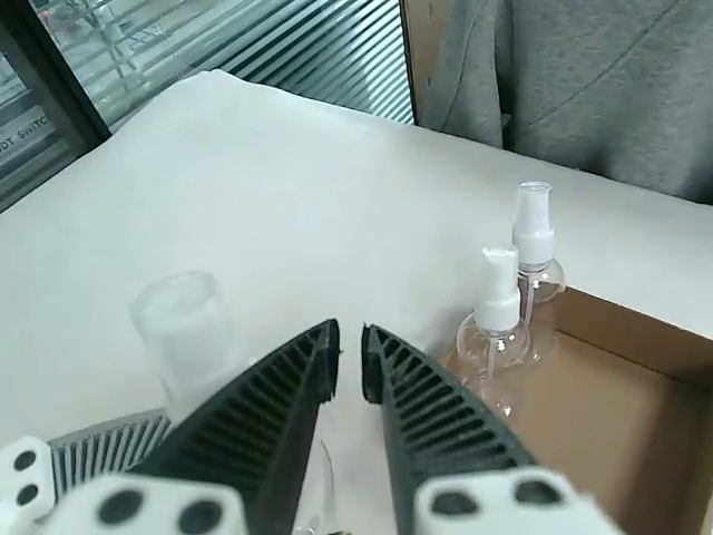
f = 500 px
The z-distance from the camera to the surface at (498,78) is 50.1 centimetres.
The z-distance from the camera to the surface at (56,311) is 44.8 centimetres.
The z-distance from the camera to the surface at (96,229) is 51.4 centimetres.
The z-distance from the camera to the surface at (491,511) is 7.0 centimetres.
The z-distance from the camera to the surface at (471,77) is 50.2 centimetres.
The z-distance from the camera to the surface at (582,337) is 37.2 centimetres.
